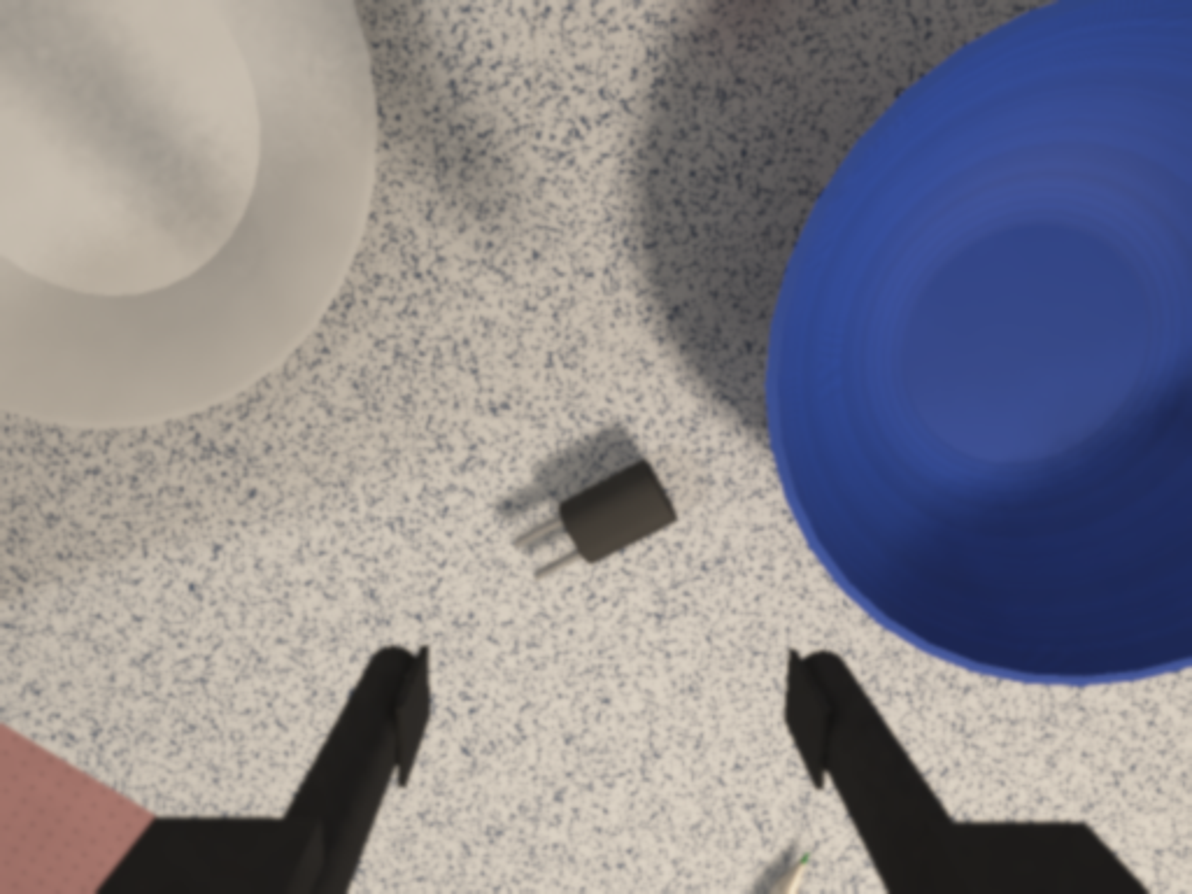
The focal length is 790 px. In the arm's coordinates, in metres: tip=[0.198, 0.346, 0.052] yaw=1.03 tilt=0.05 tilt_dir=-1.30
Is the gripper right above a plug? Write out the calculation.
Plug: at (608, 518)
Spot straight below the gripper: (609, 526)
Offset right in the image ≈ -0.001 m
Offset up in the image ≈ 0.003 m
Image right, in the arm's axes = (cos(yaw), sin(yaw)) = (cos(1.03), sin(1.03)) = (0.515, 0.857)
Image up, in the arm's axes = (-sin(yaw), cos(yaw)) = (-0.857, 0.515)
Move = offset right × image right + offset up × image up = -0.001 × (0.515, 0.857) + 0.003 × (-0.857, 0.515) = (-0.003, 0.001) m
New position = tip + move = (0.198, 0.346) + (-0.003, 0.001) = (0.195, 0.347) m
Distance to move = √((-0.003)² + 0.001²) = 0.003 m
Lined up (within 0.02 m)? 0.003 < 0.02, so yes
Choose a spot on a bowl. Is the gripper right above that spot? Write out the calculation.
Bowl: at (1006, 355)
Spot straight below the gripper: (609, 526)
Offset right in the image ≈ 0.119 m
Offset up in the image ≈ 0.054 m
Image right, in the arm's axes = (cos(yaw), sin(yaw)) = (cos(1.03), sin(1.03)) = (0.515, 0.857)
Image up, in the arm's axes = (-sin(yaw), cos(yaw)) = (-0.857, 0.515)
Move = offset right × image right + offset up × image up = 0.119 × (0.515, 0.857) + 0.054 × (-0.857, 0.515) = (0.015, 0.130) m
New position = tip + move = (0.198, 0.346) + (0.015, 0.130) = (0.213, 0.476) m
Distance to move = √(0.015² + 0.130²) = 0.131 m
Lined up (within 0.02 m)? 0.131 ≥ 0.02, so no
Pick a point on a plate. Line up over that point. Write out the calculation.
Plate: at (173, 196)
Spot straight below the gripper: (609, 526)
Offset right in the image ≈ -0.131 m
Offset up in the image ≈ 0.094 m
Image right, in the arm's axes = (cos(yaw), sin(yaw)) = (cos(1.03), sin(1.03)) = (0.515, 0.857)
Image up, in the arm's axes = (-sin(yaw), cos(yaw)) = (-0.857, 0.515)
Move = offset right × image right + offset up × image up = -0.131 × (0.515, 0.857) + 0.094 × (-0.857, 0.515) = (-0.148, -0.064) m
New position = tip + move = (0.198, 0.346) + (-0.148, -0.064) = (0.050, 0.282) m
Distance to move = √((-0.148)² + (-0.064)²) = 0.161 m
Lined up before moving (within 0.02 m)? 0.161 ≥ 0.02, so no
